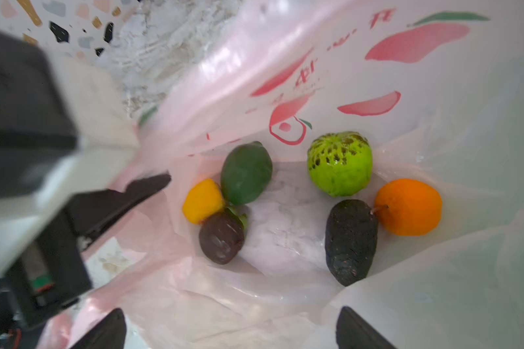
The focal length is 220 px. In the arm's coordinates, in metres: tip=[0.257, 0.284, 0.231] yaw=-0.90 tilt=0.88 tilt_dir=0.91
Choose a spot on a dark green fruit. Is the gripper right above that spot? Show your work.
Dark green fruit: pixel (245, 173)
Spot straight below the gripper: (274, 297)
Error right in the image ≈ -0.020 m
Error up in the image ≈ 0.139 m
Image right, in the arm's axes = (cos(yaw), sin(yaw)) = (cos(-0.90), sin(-0.90)) = (0.622, -0.783)
Image up, in the arm's axes = (-sin(yaw), cos(yaw)) = (0.783, 0.622)
Move = error right × image right + error up × image up = -0.020 × (0.622, -0.783) + 0.139 × (0.783, 0.622) = (0.096, 0.102) m
New position = tip + move = (0.257, 0.284) + (0.096, 0.102) = (0.353, 0.386) m
Distance to move = √(0.096² + 0.102²) = 0.140 m
Lined up (within 0.02 m)? 0.140 ≥ 0.02, so no
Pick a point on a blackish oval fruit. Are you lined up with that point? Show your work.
Blackish oval fruit: pixel (350, 242)
Spot straight below the gripper: (274, 297)
Error right in the image ≈ 0.088 m
Error up in the image ≈ 0.051 m
Image right, in the arm's axes = (cos(yaw), sin(yaw)) = (cos(-0.90), sin(-0.90)) = (0.622, -0.783)
Image up, in the arm's axes = (-sin(yaw), cos(yaw)) = (0.783, 0.622)
Move = error right × image right + error up × image up = 0.088 × (0.622, -0.783) + 0.051 × (0.783, 0.622) = (0.095, -0.037) m
New position = tip + move = (0.257, 0.284) + (0.095, -0.037) = (0.352, 0.247) m
Distance to move = √(0.095² + (-0.037)²) = 0.102 m
Lined up (within 0.02 m)? 0.102 ≥ 0.02, so no
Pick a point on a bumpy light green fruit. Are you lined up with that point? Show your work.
Bumpy light green fruit: pixel (340, 164)
Spot straight below the gripper: (274, 297)
Error right in the image ≈ 0.088 m
Error up in the image ≈ 0.128 m
Image right, in the arm's axes = (cos(yaw), sin(yaw)) = (cos(-0.90), sin(-0.90)) = (0.622, -0.783)
Image up, in the arm's axes = (-sin(yaw), cos(yaw)) = (0.783, 0.622)
Move = error right × image right + error up × image up = 0.088 × (0.622, -0.783) + 0.128 × (0.783, 0.622) = (0.155, 0.011) m
New position = tip + move = (0.257, 0.284) + (0.155, 0.011) = (0.412, 0.295) m
Distance to move = √(0.155² + 0.011²) = 0.155 m
Lined up (within 0.02 m)? 0.155 ≥ 0.02, so no
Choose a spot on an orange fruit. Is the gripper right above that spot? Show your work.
Orange fruit: pixel (408, 207)
Spot straight below the gripper: (274, 297)
Error right in the image ≈ 0.148 m
Error up in the image ≈ 0.082 m
Image right, in the arm's axes = (cos(yaw), sin(yaw)) = (cos(-0.90), sin(-0.90)) = (0.622, -0.783)
Image up, in the arm's axes = (-sin(yaw), cos(yaw)) = (0.783, 0.622)
Move = error right × image right + error up × image up = 0.148 × (0.622, -0.783) + 0.082 × (0.783, 0.622) = (0.156, -0.065) m
New position = tip + move = (0.257, 0.284) + (0.156, -0.065) = (0.413, 0.219) m
Distance to move = √(0.156² + (-0.065)²) = 0.169 m
Lined up (within 0.02 m)? 0.169 ≥ 0.02, so no
